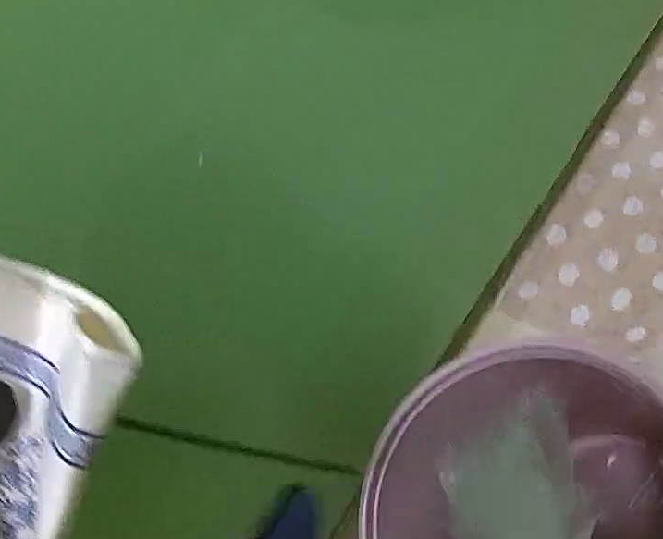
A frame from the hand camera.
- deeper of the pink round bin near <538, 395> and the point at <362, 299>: the point at <362, 299>
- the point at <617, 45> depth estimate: 56 centimetres
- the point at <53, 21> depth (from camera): 20 centimetres
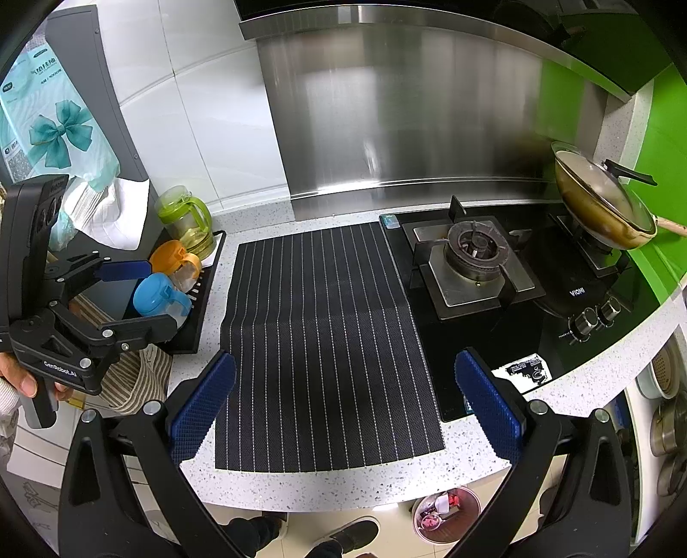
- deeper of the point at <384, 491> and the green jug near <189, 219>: the green jug near <189, 219>
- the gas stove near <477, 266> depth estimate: 38 centimetres
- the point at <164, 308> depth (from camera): 36 centimetres
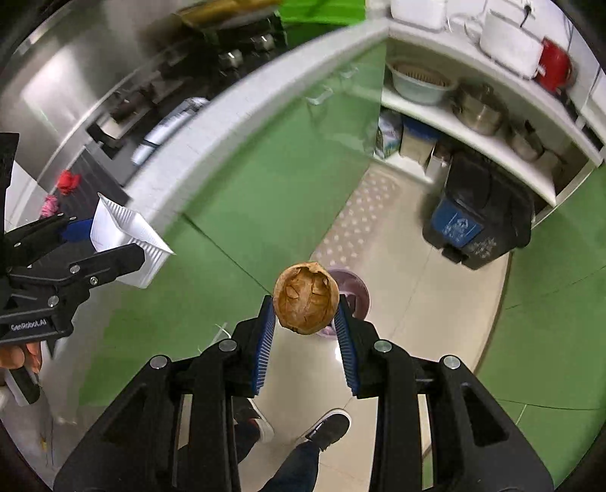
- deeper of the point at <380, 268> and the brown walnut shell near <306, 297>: the point at <380, 268>
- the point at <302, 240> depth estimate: 78 centimetres
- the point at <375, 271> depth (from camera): 98 centimetres
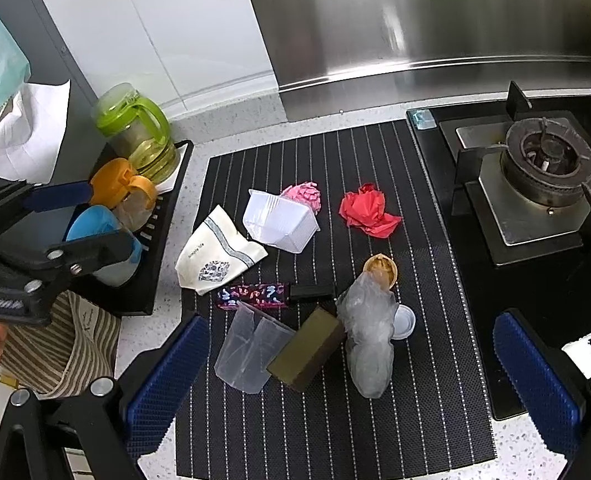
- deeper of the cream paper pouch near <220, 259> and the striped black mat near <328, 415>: the cream paper pouch
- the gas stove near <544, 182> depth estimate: 28 centimetres
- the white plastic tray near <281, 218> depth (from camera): 35 centimetres
